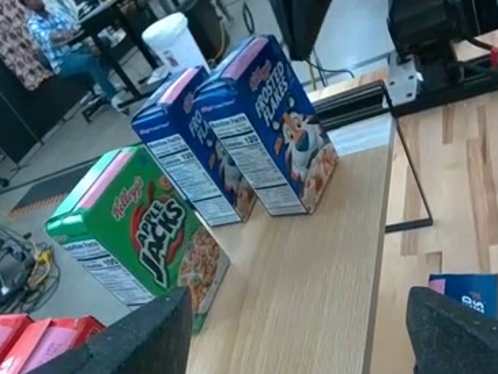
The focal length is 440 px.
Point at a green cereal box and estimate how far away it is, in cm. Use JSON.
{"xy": [128, 229], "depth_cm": 27.8}
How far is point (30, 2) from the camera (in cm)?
446.5
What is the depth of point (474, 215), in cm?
45.9
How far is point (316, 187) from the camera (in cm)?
35.4
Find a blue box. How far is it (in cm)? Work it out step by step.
Pixel: (252, 102)
Edges: (226, 59), (321, 197)
Size in pixels = sqrt((321 - 226)^2 + (197 - 59)^2) = 168 px
Real size ≈ 12.7 cm
Distance from the camera = focal length * real size / size in pixels = 440 * 12.7 / 168 = 33.3 cm
